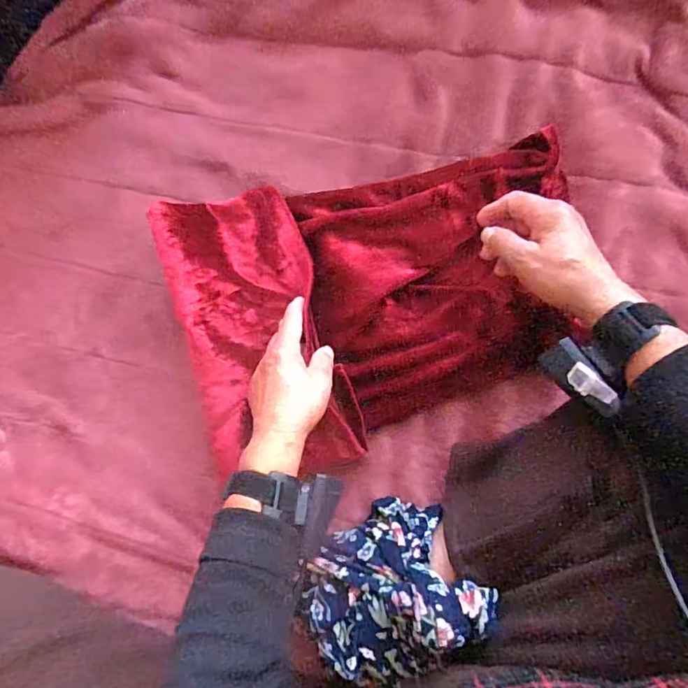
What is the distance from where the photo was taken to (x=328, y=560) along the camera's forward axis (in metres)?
0.474

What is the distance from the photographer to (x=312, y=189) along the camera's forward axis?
515 millimetres

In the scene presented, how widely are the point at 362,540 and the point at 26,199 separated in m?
0.533

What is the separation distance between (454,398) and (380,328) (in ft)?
0.354

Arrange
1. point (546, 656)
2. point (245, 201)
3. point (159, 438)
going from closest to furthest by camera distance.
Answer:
1. point (546, 656)
2. point (245, 201)
3. point (159, 438)

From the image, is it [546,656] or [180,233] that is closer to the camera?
[546,656]

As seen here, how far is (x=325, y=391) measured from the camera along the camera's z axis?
17.26 inches

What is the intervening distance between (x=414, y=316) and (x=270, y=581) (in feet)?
0.917

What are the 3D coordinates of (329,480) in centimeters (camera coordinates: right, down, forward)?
(-1.2, 11.7, 41.8)

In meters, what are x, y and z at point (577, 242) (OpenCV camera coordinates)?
(0.184, -0.080, 0.382)

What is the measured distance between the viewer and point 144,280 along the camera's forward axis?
21.99 inches

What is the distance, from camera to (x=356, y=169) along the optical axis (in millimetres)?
530

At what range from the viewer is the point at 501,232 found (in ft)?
1.378

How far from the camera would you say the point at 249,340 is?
49.6cm

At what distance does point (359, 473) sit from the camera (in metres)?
0.525

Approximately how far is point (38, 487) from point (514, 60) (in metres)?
0.702

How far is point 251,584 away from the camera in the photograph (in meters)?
0.342

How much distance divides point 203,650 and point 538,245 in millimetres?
374

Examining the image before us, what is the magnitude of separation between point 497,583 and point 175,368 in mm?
397

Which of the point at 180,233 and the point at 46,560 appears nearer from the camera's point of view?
the point at 180,233

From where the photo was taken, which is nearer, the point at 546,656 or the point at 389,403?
the point at 546,656

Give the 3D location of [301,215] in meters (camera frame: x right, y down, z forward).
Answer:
(-0.045, -0.136, 0.515)

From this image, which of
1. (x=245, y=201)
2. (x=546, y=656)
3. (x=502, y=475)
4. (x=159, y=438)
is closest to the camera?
(x=546, y=656)
